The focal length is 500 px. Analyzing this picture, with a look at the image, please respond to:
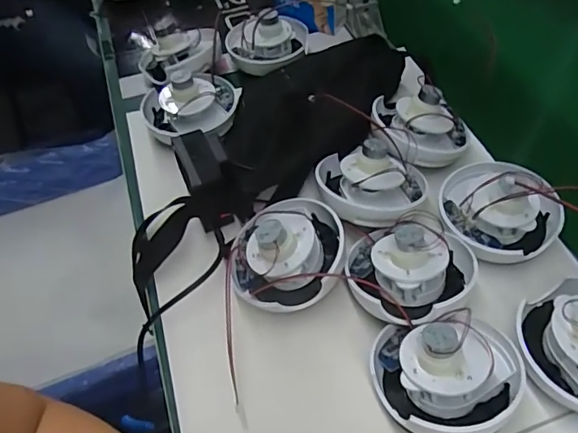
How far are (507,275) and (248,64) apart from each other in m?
0.38

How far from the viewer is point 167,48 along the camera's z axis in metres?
0.61

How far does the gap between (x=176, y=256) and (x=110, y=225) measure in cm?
56.1

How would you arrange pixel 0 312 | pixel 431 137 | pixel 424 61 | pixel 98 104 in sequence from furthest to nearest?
pixel 98 104, pixel 0 312, pixel 424 61, pixel 431 137

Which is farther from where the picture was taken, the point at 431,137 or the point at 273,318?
the point at 431,137

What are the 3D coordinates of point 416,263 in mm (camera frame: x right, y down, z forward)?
(103, 38, 402)

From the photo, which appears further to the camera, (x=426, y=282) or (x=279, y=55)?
(x=279, y=55)

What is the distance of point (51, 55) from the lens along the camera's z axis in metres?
1.19

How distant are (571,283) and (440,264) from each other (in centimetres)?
11.0

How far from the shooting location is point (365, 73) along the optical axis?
1.853ft

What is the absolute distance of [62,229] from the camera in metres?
0.98

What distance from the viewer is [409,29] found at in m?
0.73

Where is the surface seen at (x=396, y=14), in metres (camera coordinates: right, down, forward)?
(0.154, -0.288, 0.701)

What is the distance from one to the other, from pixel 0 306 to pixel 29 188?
1.092 ft

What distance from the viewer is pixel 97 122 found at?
1.36m

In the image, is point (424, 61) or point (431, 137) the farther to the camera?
point (424, 61)

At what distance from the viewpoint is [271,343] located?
436 millimetres

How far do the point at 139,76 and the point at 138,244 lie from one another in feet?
0.88

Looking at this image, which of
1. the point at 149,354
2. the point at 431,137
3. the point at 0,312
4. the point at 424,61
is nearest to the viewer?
the point at 431,137

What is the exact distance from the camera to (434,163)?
50.9cm

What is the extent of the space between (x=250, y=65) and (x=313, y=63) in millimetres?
81

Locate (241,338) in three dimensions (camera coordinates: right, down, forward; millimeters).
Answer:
(-40, 106, 440)

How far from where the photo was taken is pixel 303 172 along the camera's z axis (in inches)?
20.06
